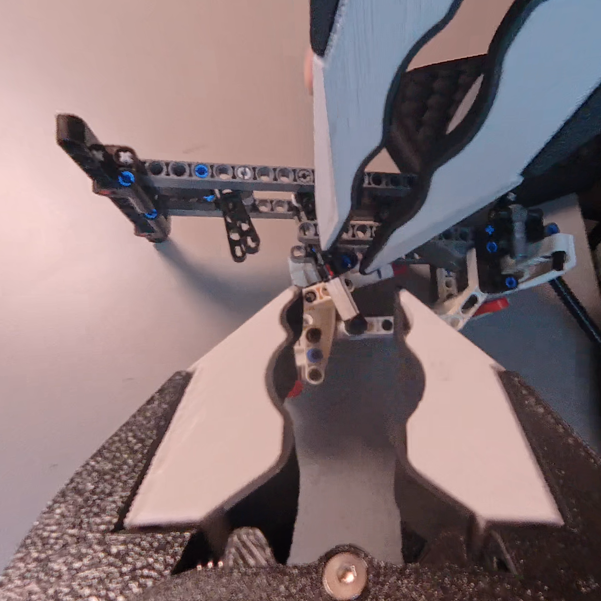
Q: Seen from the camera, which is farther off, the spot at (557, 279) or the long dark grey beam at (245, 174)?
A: Farther: the spot at (557, 279)
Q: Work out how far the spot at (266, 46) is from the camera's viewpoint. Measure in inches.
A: Somewhere near 11.9 in.
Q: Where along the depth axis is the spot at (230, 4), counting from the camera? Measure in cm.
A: Its depth is about 31.8 cm.
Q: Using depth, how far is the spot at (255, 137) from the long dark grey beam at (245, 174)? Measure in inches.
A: It's about 4.6 in.
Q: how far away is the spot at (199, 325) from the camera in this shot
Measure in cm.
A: It's 20.6 cm away.
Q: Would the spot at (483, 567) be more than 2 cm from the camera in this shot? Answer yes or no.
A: yes
